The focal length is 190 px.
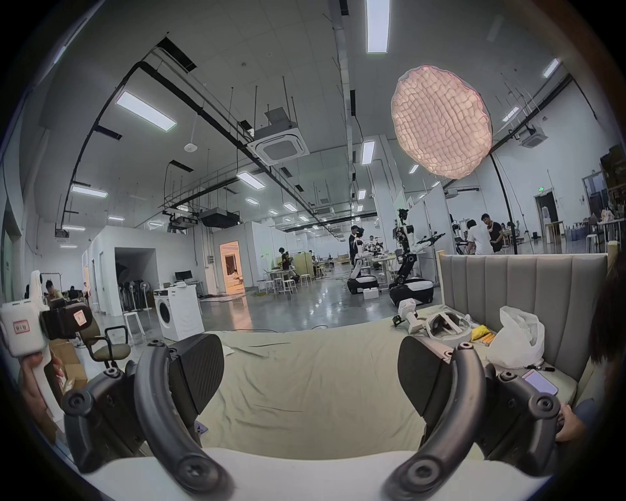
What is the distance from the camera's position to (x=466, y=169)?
2.981 ft

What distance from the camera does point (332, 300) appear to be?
13.416 feet

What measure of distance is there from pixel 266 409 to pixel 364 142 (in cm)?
467.2

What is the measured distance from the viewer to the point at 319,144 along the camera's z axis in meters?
6.21

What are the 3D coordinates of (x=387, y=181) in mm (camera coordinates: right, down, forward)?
(2648, -2456, 5979)

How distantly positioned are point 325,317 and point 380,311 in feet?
3.03

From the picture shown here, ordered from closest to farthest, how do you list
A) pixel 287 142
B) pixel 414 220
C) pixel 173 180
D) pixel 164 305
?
pixel 164 305
pixel 287 142
pixel 414 220
pixel 173 180

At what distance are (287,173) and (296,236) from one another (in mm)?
2932

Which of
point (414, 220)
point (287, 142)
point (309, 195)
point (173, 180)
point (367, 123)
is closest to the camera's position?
point (287, 142)

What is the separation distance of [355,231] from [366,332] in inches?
146.68

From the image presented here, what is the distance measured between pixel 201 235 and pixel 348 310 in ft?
23.08

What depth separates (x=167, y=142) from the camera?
3.89m

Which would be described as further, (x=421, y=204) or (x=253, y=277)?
(x=253, y=277)

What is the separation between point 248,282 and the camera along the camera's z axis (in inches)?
289.53

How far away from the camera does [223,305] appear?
5.21 m

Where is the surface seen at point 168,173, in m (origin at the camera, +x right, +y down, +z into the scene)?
(-5.709, -3.037, 5.421)

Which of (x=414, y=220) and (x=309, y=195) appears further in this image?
(x=309, y=195)

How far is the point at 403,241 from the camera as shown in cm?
268.2

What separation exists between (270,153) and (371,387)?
400.3cm

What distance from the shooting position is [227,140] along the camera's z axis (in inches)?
190.51

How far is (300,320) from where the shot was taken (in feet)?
9.87

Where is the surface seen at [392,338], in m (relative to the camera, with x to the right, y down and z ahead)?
(0.424, 0.469, 0.864)

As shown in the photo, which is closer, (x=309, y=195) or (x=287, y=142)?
(x=287, y=142)
